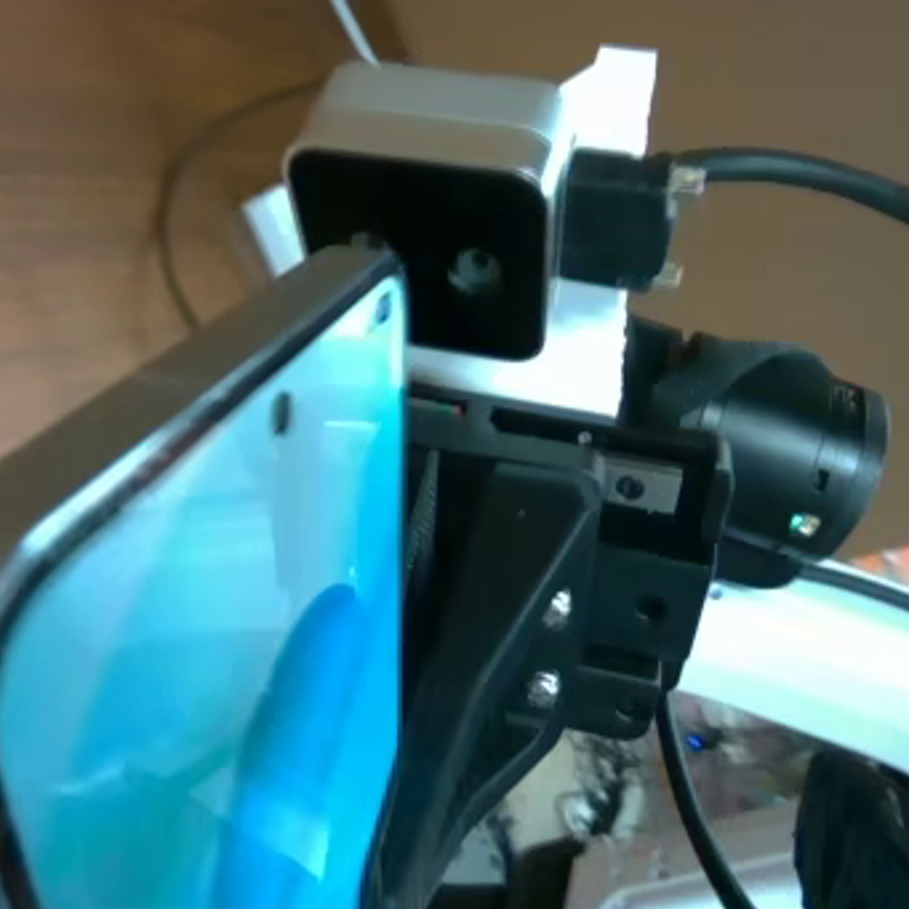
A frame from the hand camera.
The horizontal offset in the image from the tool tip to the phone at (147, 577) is 2 cm to the left.
